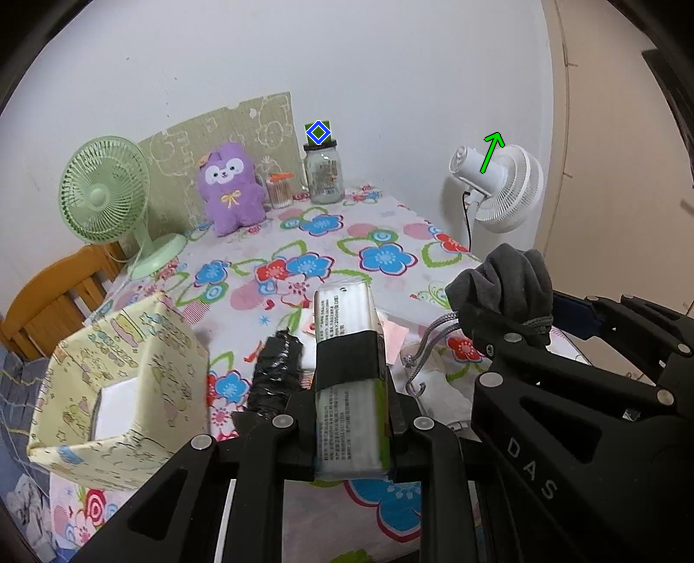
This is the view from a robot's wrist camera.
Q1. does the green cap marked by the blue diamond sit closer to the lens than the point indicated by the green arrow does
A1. Yes.

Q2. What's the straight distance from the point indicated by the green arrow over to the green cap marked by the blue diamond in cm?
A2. Best guess: 69.9 cm.

